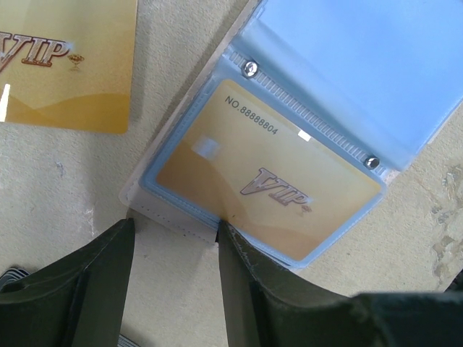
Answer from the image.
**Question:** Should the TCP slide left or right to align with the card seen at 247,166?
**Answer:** right

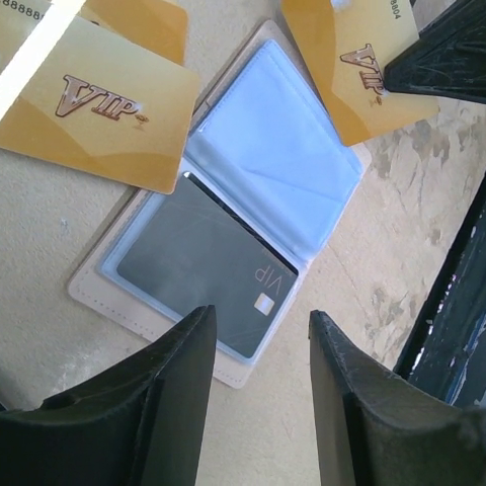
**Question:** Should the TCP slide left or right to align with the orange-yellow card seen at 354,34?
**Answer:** right

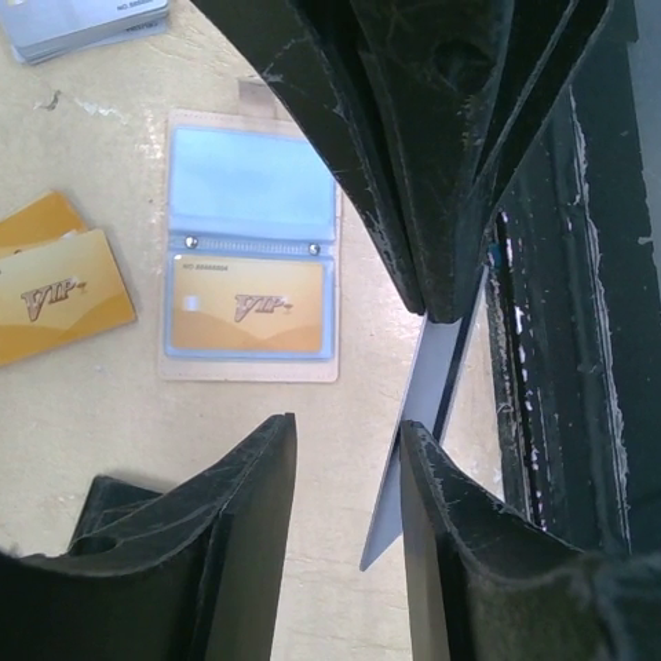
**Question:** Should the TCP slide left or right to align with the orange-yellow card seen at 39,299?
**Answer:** left

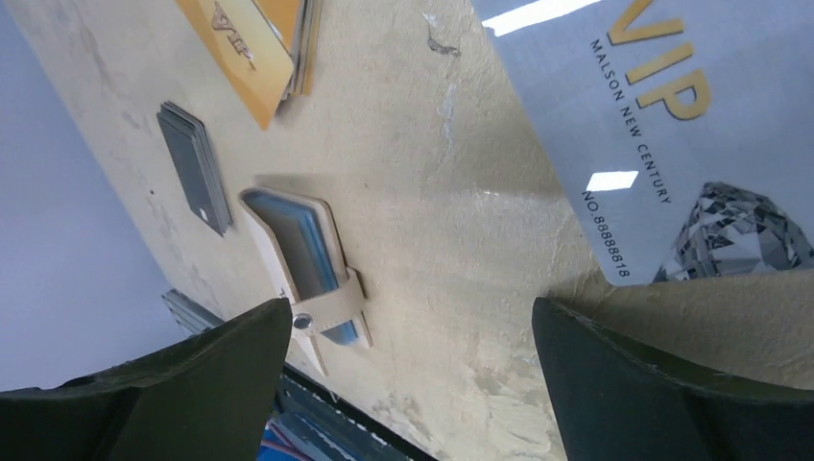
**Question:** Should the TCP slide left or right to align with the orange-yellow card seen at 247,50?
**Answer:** left

